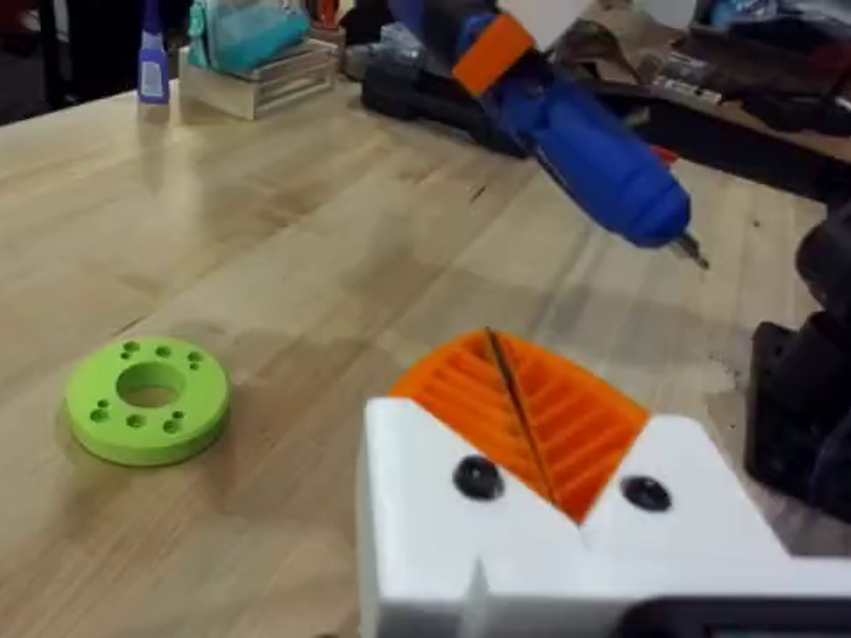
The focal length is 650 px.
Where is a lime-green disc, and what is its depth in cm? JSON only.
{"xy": [148, 390], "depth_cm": 38.3}
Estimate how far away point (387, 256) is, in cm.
55.4
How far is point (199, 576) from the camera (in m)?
0.298
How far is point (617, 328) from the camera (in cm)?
51.7
